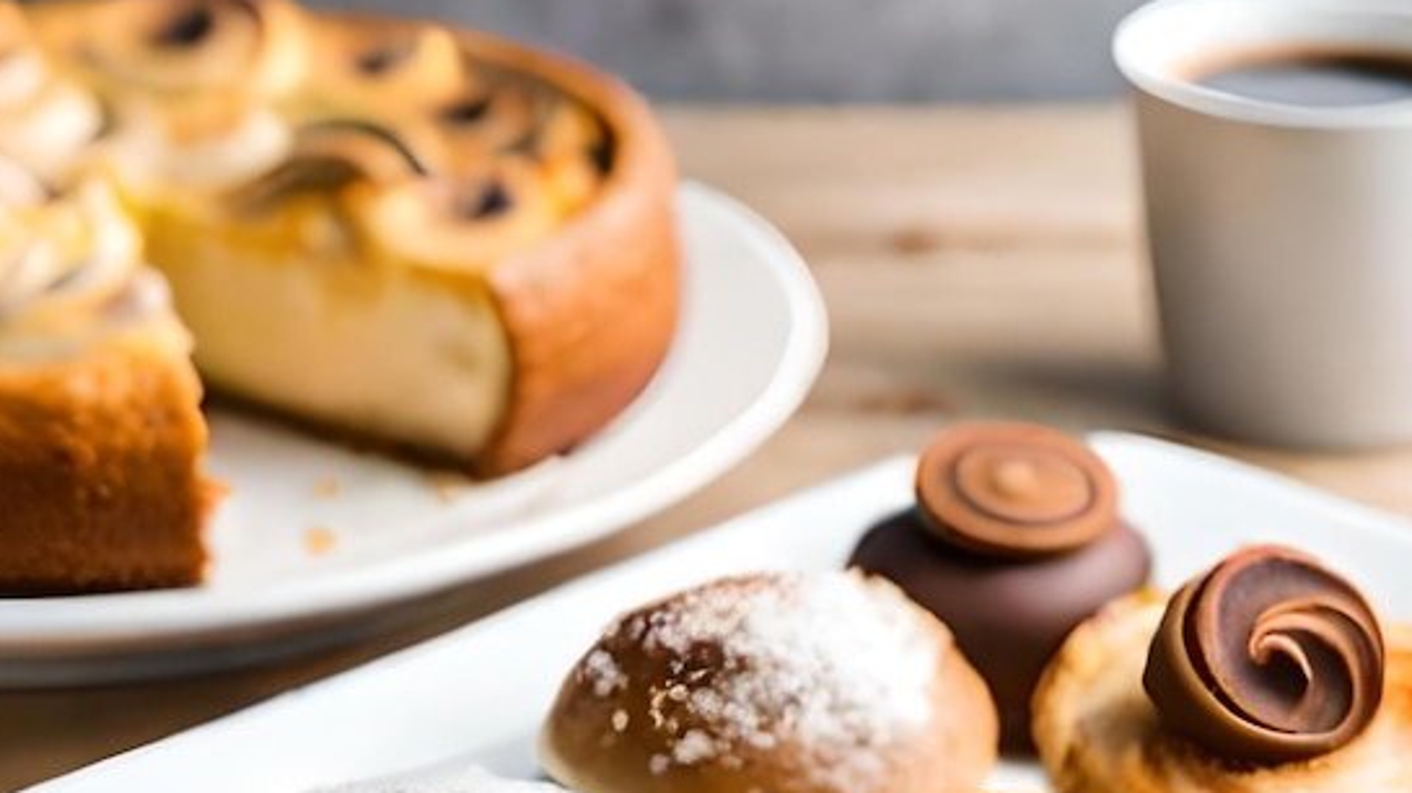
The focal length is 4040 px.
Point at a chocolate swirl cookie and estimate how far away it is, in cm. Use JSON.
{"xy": [1009, 550], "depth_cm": 64.1}
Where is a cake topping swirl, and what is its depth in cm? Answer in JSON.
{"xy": [1268, 659], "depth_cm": 58.6}
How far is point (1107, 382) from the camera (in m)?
0.848
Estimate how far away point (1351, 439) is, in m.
0.802
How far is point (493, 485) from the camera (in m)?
0.756
